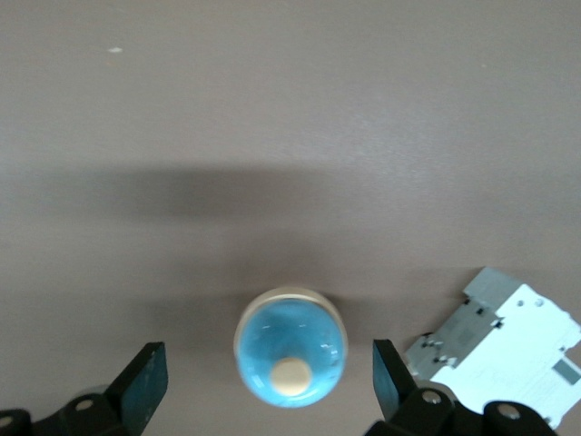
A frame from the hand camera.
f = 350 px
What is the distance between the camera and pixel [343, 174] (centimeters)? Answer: Approximately 19.8cm.
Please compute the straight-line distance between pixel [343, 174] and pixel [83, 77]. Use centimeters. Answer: Approximately 15.4cm.
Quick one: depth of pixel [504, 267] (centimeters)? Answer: Approximately 20.3cm.
